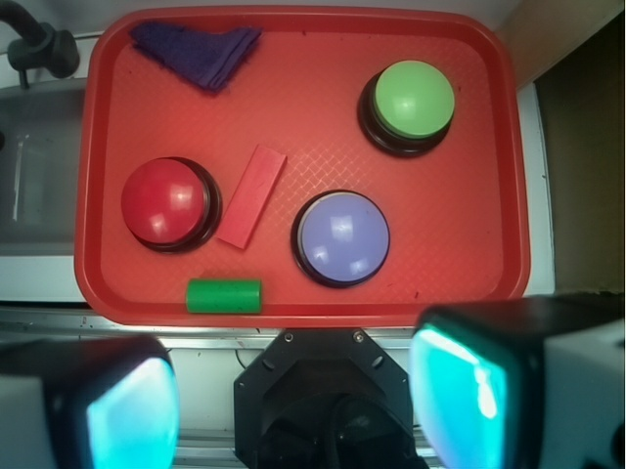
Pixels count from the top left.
Input: What depth does the camera see the spot at pixel column 610, row 93 at? Tell me briefly.
Output: Depth: 23.9 cm.
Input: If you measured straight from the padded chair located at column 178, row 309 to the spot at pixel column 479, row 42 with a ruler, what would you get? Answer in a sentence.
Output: I can't answer that: there isn't a padded chair in the photo.
